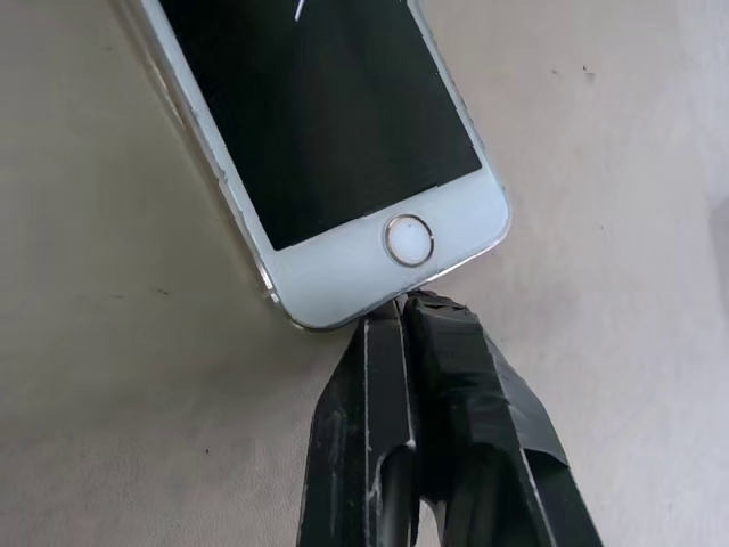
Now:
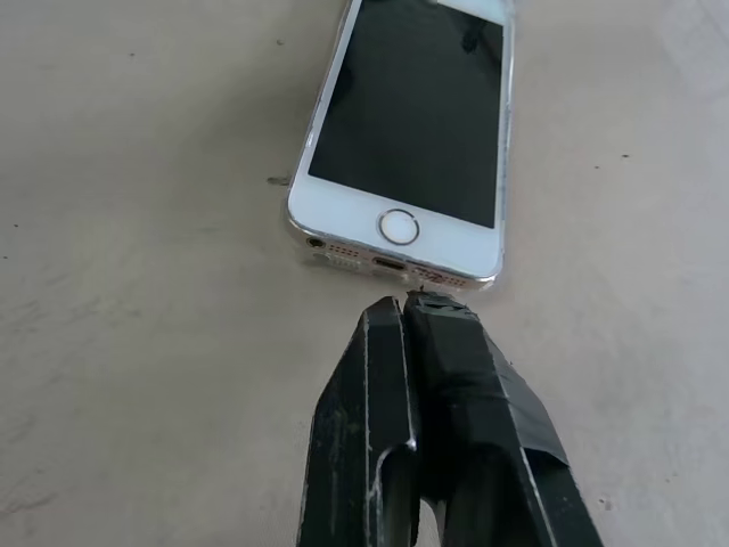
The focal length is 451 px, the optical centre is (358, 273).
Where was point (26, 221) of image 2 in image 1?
out of view
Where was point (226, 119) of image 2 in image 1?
out of view
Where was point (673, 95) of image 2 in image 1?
[676, 37]
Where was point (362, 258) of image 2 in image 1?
moved
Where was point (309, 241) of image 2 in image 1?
moved
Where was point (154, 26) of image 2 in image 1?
out of view
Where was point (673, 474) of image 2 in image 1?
hidden
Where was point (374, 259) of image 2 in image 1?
moved
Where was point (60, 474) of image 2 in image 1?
out of view
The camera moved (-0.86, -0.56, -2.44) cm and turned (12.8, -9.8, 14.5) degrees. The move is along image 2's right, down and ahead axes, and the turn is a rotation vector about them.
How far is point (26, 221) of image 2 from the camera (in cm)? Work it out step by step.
Same point in image 1: out of view, so can't triangulate
Depth ≈ 11.3 cm
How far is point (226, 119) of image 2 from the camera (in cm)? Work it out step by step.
Same point in image 1: out of view, so can't triangulate
Depth ≈ 13.3 cm
